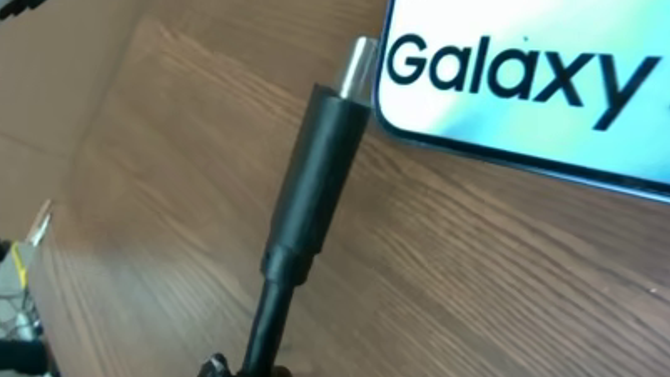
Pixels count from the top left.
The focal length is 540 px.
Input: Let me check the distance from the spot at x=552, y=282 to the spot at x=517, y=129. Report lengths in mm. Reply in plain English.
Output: The segment joining the spot at x=552, y=282 and the spot at x=517, y=129 has a length of 247 millimeters.
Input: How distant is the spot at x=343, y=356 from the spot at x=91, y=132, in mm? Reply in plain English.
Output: The segment joining the spot at x=91, y=132 and the spot at x=343, y=356 has a length of 535 millimeters.
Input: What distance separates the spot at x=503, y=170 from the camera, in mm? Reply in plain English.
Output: The image puts the spot at x=503, y=170 at a depth of 338 millimeters.
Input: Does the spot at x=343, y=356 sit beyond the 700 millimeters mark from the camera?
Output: nope
